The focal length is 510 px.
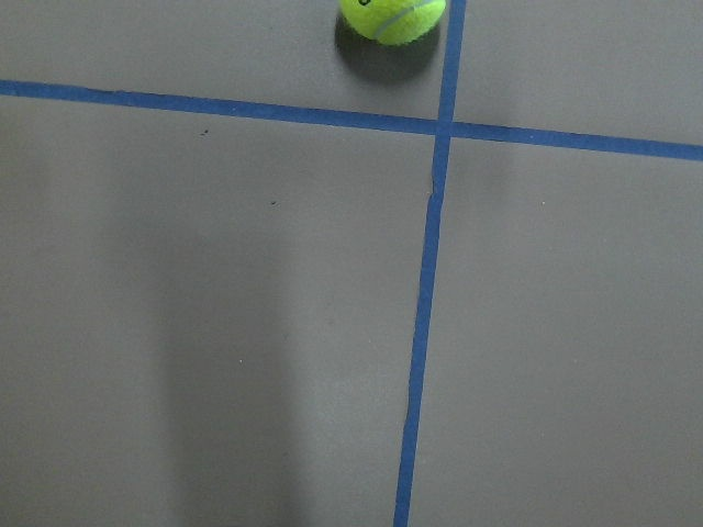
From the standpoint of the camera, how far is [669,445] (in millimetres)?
356

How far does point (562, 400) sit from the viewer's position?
0.354 meters

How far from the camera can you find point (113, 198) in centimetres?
34.3

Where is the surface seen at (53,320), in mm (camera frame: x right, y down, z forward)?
(-207, 40, 350)

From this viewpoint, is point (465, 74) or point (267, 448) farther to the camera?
point (267, 448)

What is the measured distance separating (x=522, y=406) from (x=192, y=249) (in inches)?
9.93

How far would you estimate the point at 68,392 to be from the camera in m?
0.355

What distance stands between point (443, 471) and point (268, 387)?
0.449ft

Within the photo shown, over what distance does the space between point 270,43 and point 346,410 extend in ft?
0.830

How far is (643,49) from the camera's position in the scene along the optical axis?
13.09 inches

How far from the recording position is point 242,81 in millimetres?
336

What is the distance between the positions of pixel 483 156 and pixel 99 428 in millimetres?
326

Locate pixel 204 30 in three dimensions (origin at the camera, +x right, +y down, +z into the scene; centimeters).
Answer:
(-9.7, -15.2, 33.3)

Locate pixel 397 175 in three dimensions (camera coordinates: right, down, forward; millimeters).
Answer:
(30, -58, 340)

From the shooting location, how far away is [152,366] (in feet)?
1.158

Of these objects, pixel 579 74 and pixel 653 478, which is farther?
pixel 653 478

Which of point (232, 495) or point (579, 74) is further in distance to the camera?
point (232, 495)

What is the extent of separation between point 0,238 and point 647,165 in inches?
17.33

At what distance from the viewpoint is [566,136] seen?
0.338 metres

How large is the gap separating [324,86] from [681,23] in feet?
0.780

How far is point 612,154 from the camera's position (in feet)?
1.111
